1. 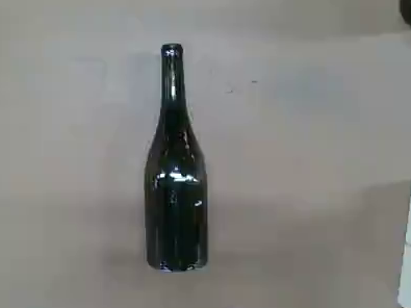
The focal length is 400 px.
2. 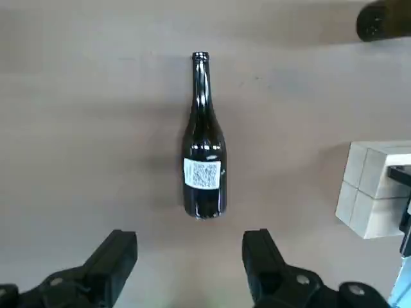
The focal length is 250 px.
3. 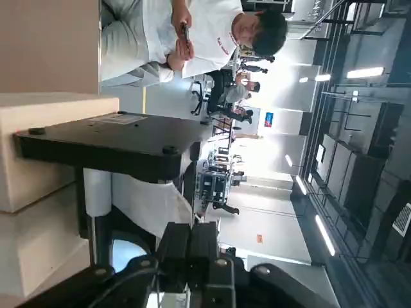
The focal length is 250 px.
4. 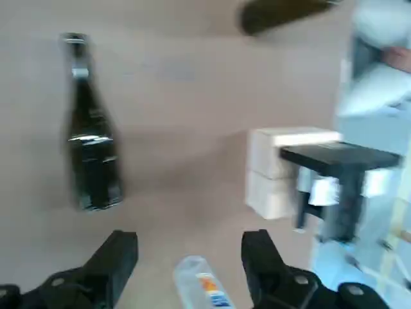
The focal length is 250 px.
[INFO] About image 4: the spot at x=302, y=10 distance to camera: 40 cm
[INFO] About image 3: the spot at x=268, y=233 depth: 633 cm
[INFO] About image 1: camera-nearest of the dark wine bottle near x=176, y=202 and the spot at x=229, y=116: the dark wine bottle near x=176, y=202
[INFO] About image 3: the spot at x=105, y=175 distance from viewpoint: 24 cm
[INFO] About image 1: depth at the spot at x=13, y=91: 55 cm
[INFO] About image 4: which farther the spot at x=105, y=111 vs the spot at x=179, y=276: the spot at x=179, y=276
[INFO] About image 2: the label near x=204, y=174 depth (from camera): 43 cm
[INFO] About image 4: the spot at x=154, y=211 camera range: 57 cm
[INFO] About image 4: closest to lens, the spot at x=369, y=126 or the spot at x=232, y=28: the spot at x=232, y=28
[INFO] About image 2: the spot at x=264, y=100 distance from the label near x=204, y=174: 20 cm
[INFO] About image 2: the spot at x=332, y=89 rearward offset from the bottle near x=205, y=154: 9 cm
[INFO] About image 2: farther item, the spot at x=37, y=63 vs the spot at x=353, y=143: the spot at x=353, y=143
